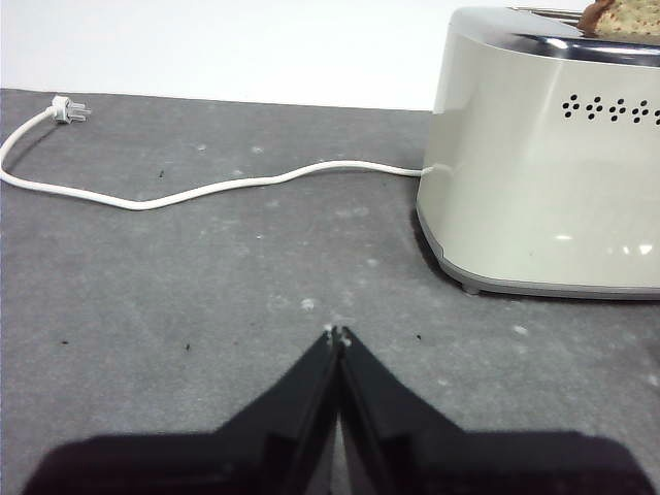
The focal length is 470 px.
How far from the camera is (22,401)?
24.4 centimetres

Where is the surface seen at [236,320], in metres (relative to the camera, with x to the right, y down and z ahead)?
(-0.066, 0.047, 0.306)

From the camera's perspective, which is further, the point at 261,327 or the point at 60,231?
the point at 60,231

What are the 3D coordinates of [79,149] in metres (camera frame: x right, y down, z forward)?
(-0.283, -0.109, 0.516)

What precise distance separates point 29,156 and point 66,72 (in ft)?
0.769

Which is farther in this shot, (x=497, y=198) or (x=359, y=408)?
(x=497, y=198)

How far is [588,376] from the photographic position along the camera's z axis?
0.288 m

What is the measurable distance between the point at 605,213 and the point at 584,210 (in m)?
0.014

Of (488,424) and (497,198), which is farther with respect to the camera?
(497,198)

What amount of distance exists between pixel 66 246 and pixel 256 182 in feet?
0.595

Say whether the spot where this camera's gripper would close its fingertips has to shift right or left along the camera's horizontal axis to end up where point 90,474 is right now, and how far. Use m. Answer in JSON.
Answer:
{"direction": "left", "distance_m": 0.027}

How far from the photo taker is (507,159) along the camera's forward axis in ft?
0.937

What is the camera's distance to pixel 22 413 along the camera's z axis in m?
0.238

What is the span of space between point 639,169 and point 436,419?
26.4 cm

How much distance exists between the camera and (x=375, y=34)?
0.679 meters

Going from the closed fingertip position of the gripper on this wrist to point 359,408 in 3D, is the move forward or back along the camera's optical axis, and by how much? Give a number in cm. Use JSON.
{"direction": "back", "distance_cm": 4.3}

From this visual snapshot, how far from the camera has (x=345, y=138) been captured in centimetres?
60.9

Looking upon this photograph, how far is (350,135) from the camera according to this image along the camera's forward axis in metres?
0.618

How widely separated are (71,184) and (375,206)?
0.952 feet

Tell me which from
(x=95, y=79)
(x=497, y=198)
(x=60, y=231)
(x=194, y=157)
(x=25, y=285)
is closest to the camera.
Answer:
(x=497, y=198)

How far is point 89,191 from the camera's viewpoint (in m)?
0.437

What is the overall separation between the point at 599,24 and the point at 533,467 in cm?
29.8

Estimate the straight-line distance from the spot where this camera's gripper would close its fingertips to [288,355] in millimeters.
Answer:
159

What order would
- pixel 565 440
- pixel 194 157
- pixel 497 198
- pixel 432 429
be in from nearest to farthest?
pixel 565 440 → pixel 432 429 → pixel 497 198 → pixel 194 157

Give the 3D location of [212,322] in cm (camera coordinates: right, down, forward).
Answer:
(-8.1, 4.8, 30.4)

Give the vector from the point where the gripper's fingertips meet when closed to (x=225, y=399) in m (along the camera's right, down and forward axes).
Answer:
(-0.061, 0.055, 0.121)

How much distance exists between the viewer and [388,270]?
36.7 cm
